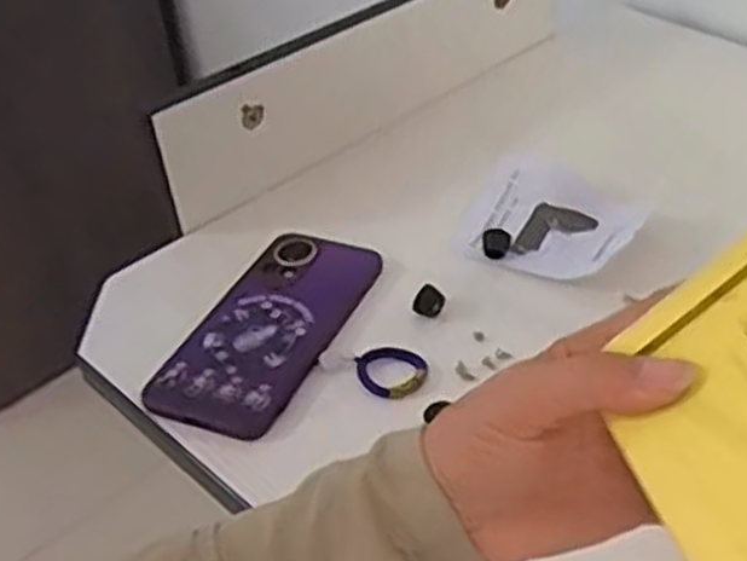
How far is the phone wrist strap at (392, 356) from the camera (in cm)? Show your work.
Edges: (356, 372), (428, 372)
Physical size across the view ≈ 4.1 cm
Apparent size = 428 − 356 = 72 px
Focal length ≈ 960 px
Depth = focal length × physical size / apparent size = 960 × 4.1 / 72 = 54.7 cm
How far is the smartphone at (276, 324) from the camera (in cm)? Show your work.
Edges: (334, 241), (194, 426)
Physical size across the view ≈ 13.7 cm
Apparent size = √((334 − 194)² + (426 − 241)²) = 232 px
Depth = focal length × physical size / apparent size = 960 × 13.7 / 232 = 56.7 cm
